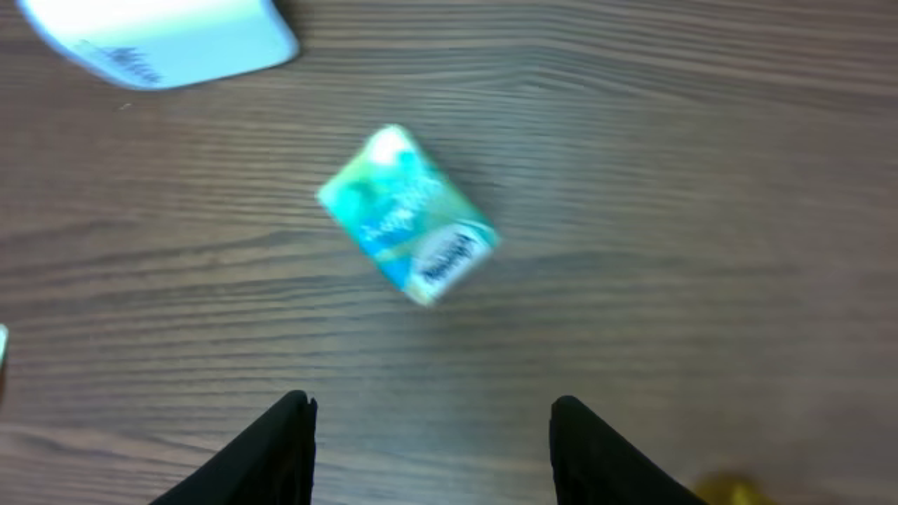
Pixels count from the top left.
- the mint-green packet from fingertips, gripper axes: left by 1.6 centimetres; up by 0.1 centimetres; forward by 11.6 centimetres
